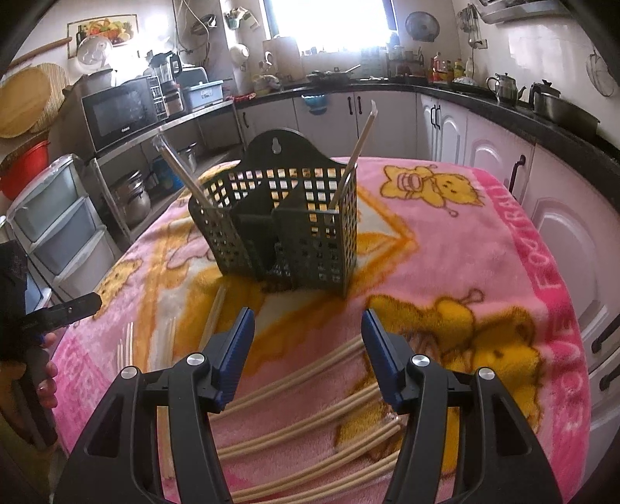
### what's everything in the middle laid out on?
it's all on a pink, fuzzy-looking cloth with yellow cartoon animals on it.

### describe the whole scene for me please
a dark slotted holder stands on a pink cartoon-print cloth, with a couple of sticks in it and more light wooden sticks lying in front. two black gripper fingers reach in from the bottom, and a hand holding another black device shows at the left edge. behind that is a kitchen with white cabinets, a dark countertop, a microwave on a shelf and a bright window.

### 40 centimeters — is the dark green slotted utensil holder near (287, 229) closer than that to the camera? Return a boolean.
true

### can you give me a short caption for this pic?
a gripper reaches over chopsticks and a slotted holder on a colorful blanket in a kitchen.

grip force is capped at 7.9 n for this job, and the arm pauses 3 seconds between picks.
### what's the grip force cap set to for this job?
7.9 n

